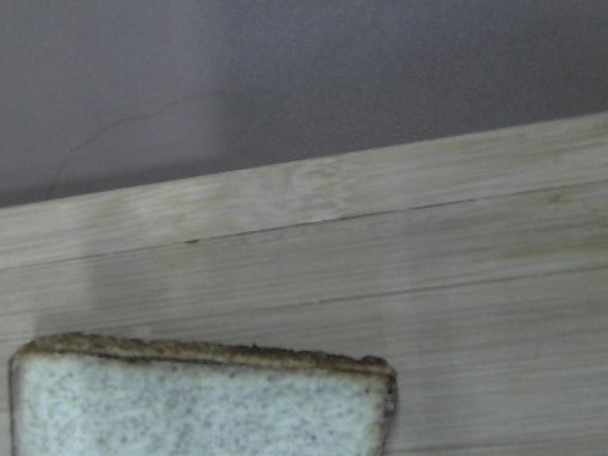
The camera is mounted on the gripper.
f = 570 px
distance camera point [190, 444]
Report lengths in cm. 15.8 centimetres.
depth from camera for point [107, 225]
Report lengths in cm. Maybe 17.2 centimetres.
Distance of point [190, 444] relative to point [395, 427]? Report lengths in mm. approx 58 millimetres
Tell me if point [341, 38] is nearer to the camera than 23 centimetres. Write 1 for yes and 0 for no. 1
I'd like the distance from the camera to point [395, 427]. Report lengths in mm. I'd say 165 millimetres.
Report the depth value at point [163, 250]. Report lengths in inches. I'd estimate 6.7 inches.
